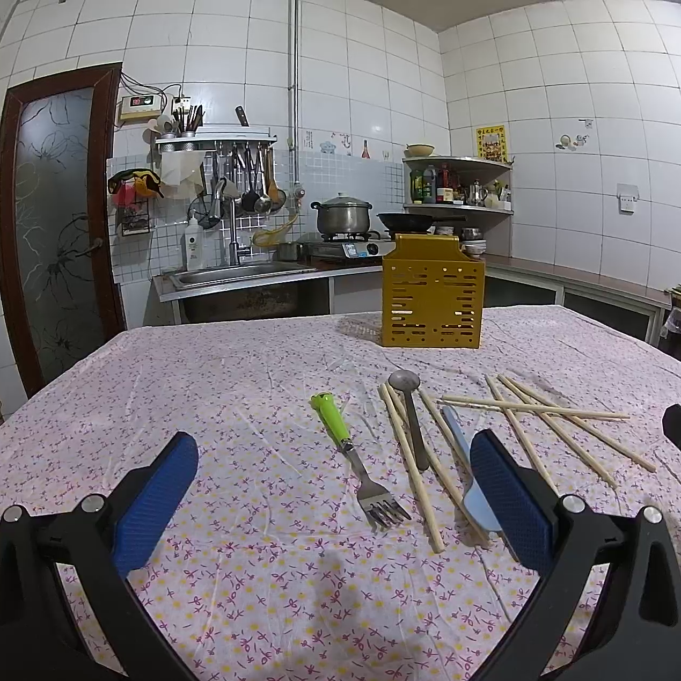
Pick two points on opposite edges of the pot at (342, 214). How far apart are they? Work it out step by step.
Actual size ≈ 22.9 cm
Edge pixels: (317, 214), (368, 211)
Apparent size = √((368 - 317)² + (214 - 211)²) = 51 px
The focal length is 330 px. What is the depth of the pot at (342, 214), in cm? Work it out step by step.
Depth = focal length · actual size / apparent size = 330 · 22.9 / 51 = 148.2 cm
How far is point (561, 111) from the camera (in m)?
1.301
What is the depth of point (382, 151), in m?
1.831
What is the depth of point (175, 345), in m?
0.511
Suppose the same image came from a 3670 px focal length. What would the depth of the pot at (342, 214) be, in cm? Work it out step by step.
Depth = focal length · actual size / apparent size = 3670 · 22.9 / 51 = 1647.9 cm
